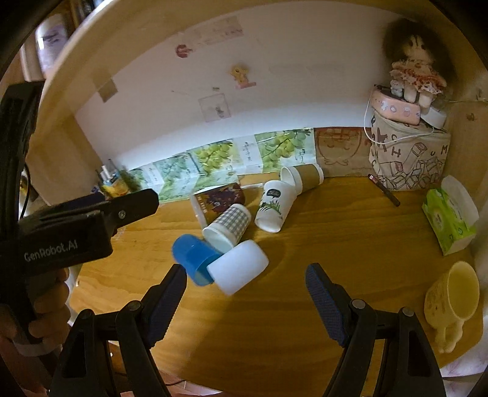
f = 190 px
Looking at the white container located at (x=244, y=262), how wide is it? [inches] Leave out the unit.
2.4
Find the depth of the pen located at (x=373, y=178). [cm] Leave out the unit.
37.7
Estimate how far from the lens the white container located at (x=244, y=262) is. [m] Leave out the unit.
0.294
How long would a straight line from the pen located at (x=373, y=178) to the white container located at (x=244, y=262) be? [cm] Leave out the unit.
36.2
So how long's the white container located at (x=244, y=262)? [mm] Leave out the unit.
91
